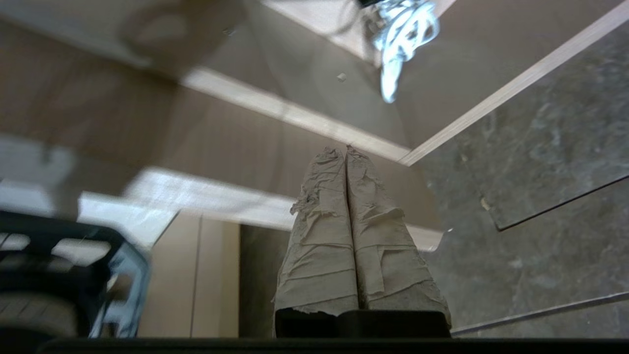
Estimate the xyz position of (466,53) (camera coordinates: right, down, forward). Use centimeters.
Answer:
(14.2, -11.6, 29.6)

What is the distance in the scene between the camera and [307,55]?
29.8cm

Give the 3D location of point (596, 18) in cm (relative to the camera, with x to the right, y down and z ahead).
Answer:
(19.4, -10.9, 21.6)

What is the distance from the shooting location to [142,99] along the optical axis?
199 mm

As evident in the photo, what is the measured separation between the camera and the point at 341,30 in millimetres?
324

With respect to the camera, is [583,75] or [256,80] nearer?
[256,80]

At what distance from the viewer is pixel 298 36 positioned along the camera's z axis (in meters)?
0.302

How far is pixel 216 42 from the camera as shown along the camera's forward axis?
9.41 inches

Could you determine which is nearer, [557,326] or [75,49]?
[75,49]

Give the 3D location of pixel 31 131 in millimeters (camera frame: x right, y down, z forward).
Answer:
(-144, -23, 157)

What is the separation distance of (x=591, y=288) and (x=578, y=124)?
6.16 inches

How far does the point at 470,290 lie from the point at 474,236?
62 mm

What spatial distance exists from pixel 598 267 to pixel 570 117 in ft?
0.484

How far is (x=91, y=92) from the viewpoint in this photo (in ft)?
0.598

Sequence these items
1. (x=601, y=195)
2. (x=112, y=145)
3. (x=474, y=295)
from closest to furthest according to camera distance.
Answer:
(x=112, y=145) → (x=601, y=195) → (x=474, y=295)

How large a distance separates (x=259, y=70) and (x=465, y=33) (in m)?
0.204

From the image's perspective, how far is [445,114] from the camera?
0.980ft

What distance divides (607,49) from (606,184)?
0.440 feet

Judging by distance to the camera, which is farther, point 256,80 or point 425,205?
point 425,205

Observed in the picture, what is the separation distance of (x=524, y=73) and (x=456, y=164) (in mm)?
178

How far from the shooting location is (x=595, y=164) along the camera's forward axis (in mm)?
292

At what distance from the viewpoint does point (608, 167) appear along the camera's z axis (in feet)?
0.932

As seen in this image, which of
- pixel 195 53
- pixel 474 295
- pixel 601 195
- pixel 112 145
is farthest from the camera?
pixel 474 295
